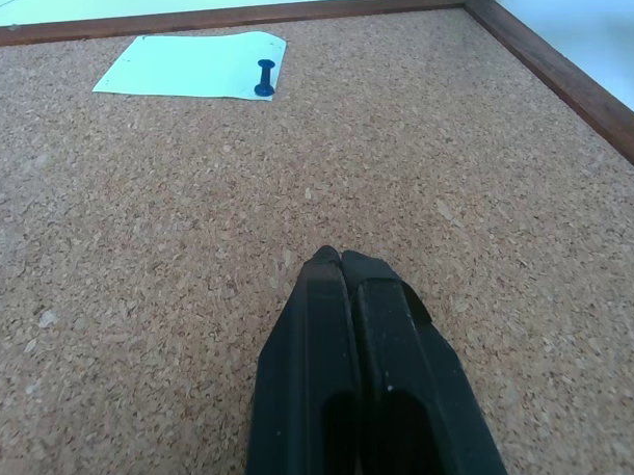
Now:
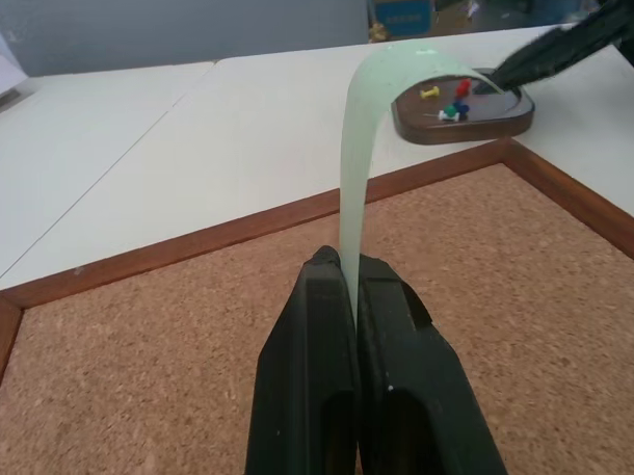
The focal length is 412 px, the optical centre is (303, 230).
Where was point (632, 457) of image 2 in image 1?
[471, 200]
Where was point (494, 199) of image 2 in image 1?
[440, 30]
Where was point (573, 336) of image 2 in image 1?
[464, 125]
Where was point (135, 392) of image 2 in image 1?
[45, 115]
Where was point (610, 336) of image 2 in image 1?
[497, 129]
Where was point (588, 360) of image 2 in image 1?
[469, 141]
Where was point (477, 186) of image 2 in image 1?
[429, 20]
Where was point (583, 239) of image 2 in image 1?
[508, 67]
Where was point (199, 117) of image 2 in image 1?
out of view
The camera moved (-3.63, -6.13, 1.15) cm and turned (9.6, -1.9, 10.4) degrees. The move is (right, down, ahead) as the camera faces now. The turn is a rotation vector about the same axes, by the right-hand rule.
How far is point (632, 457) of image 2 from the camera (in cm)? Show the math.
In image 1: (471, 200)
Lens distortion: small
With the camera's turn undone = (471, 200) rotated by (-9.6, 1.9, -10.4) degrees = (484, 237)
Parallax in y = 237 − 457 = -220 px
Pixels from centre = 237 − 230 = 7 px
Depth = (focal length × move down − pixels from centre × move ahead) / parallax = (412 × (-6.13) − 7 × 1.15) / (-220) = (-2525.56 − 8.05) / (-220) = -2533.61 / (-220) = 11.5 cm
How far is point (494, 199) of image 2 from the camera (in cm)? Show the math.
In image 1: (440, 30)
Lens distortion: small
With the camera's turn undone = (440, 30) rotated by (-9.6, 1.9, -10.4) degrees = (415, 87)
Parallax in y = 87 − 199 = -112 px
Pixels from centre = 87 − 230 = -143 px
Depth = (focal length × move down − pixels from centre × move ahead) / parallax = (412 × (-6.13) − (-143) × 1.15) / (-112) = (-2525.56 − (-164.45)) / (-112) = -2361.11 / (-112) = 21.1 cm
